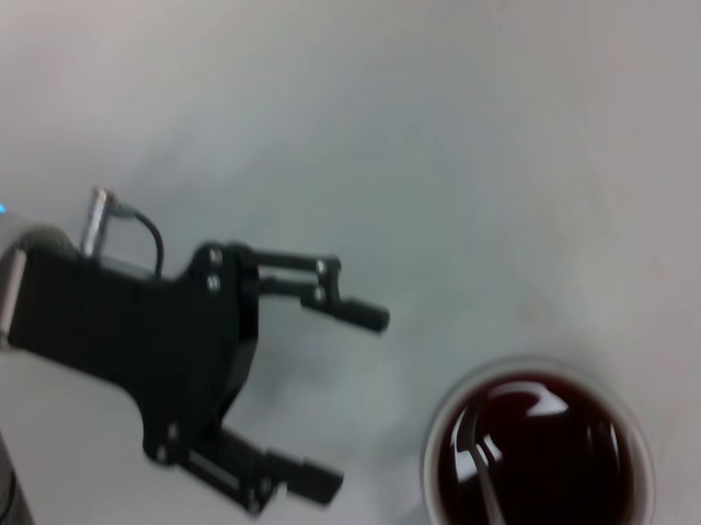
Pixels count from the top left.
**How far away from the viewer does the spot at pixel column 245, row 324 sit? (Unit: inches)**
about 10.2 inches

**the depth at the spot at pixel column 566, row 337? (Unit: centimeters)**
about 32.2 centimeters

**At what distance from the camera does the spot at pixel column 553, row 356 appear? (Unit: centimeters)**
about 32.1 centimeters

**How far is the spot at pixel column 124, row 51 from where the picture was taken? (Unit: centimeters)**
about 41.5 centimeters

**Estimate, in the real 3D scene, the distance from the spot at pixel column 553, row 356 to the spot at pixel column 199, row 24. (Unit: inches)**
about 11.2 inches

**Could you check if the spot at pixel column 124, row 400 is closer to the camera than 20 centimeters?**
no

